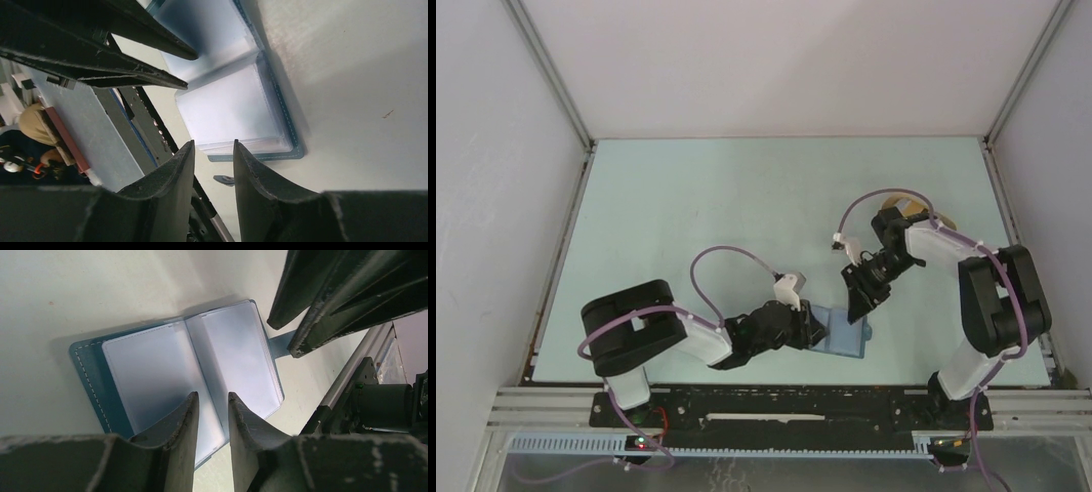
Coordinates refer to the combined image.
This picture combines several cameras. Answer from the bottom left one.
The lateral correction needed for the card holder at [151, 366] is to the left.
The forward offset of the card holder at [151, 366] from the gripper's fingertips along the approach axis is 0.009m.
